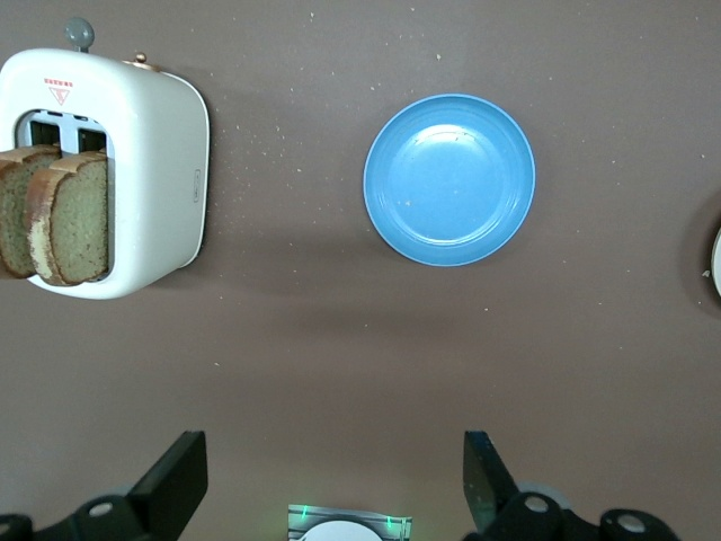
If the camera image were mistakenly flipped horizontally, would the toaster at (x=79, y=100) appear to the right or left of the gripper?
right
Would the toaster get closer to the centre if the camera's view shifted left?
yes
